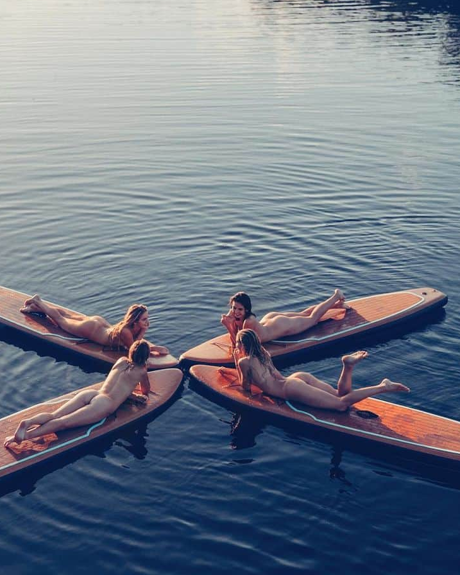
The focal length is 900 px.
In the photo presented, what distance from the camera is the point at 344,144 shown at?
25.9 m

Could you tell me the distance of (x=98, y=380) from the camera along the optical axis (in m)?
14.7

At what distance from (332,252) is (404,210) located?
3367 mm

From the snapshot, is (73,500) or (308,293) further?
(308,293)

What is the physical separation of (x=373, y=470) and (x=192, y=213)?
9417 millimetres

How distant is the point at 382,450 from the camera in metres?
13.1

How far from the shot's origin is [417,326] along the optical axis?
16.3 meters

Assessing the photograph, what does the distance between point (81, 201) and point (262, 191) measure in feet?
14.5

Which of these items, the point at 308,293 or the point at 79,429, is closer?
the point at 79,429

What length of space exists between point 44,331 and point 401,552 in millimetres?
7141

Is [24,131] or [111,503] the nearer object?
[111,503]

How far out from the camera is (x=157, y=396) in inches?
549

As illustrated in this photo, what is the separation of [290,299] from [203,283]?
5.61 ft

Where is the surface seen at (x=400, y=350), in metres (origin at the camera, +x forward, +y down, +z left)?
(15.69, 1.08, -2.92)

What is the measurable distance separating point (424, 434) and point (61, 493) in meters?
5.14

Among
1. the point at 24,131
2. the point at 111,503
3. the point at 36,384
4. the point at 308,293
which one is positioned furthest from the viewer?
the point at 24,131

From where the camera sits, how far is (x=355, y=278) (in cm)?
1793

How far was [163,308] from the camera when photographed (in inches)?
654

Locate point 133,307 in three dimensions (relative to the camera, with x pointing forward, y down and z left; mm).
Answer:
(14546, 326, 1559)

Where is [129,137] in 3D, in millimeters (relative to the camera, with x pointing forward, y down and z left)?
(26421, -4469, 2971)

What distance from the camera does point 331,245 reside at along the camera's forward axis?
19.0 metres

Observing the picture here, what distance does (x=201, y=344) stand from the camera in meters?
15.5

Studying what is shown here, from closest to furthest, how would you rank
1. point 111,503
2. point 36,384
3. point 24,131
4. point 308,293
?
point 111,503, point 36,384, point 308,293, point 24,131
